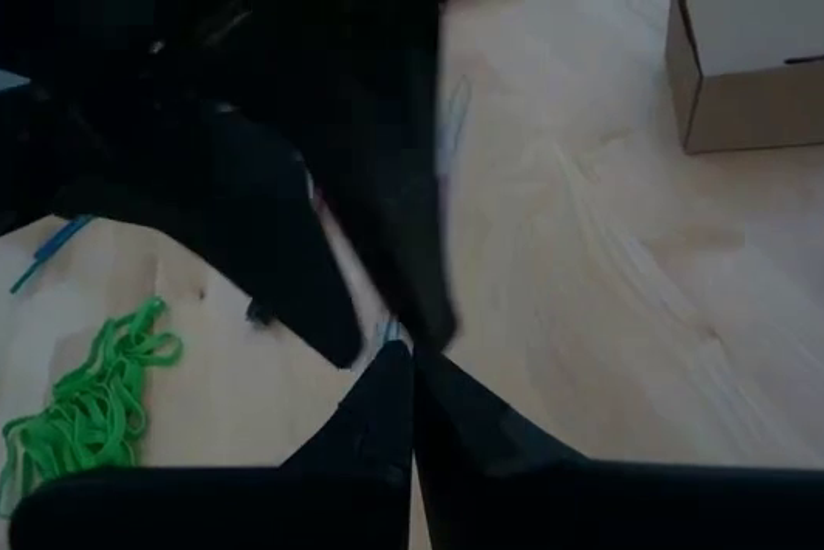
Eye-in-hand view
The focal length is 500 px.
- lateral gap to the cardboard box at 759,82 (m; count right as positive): +0.194
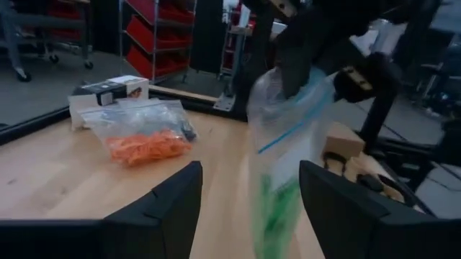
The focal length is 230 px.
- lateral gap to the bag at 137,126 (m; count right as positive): -0.191
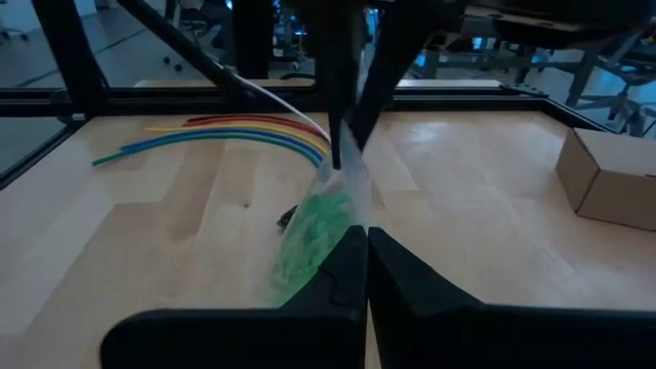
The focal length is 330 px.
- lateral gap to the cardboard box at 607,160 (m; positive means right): +0.246
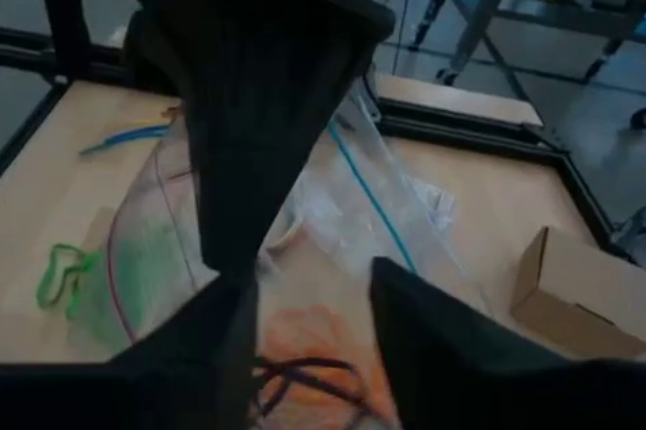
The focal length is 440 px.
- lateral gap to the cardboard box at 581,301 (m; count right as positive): +0.288
